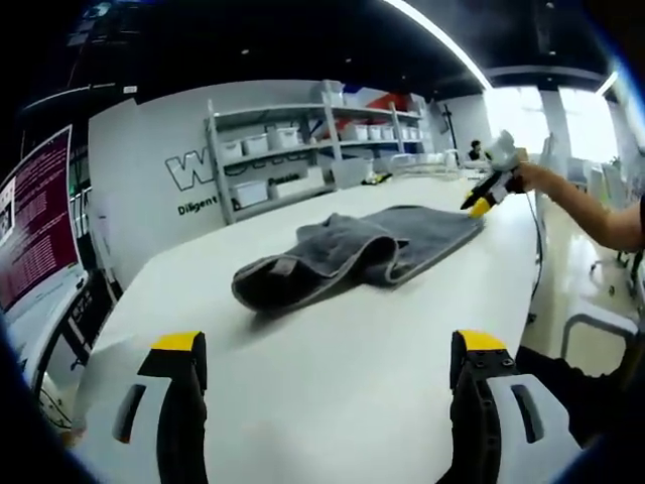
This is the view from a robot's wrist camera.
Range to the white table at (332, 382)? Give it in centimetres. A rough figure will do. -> It's 15 centimetres away.
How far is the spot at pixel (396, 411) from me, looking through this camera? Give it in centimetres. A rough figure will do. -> 11 centimetres or so.
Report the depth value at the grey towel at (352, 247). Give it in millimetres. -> It's 325 millimetres away.
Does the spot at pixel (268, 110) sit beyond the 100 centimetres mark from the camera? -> Yes
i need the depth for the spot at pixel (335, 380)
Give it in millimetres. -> 151 millimetres, roughly.
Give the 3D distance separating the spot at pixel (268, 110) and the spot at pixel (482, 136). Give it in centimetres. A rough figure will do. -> The distance is about 547 centimetres.
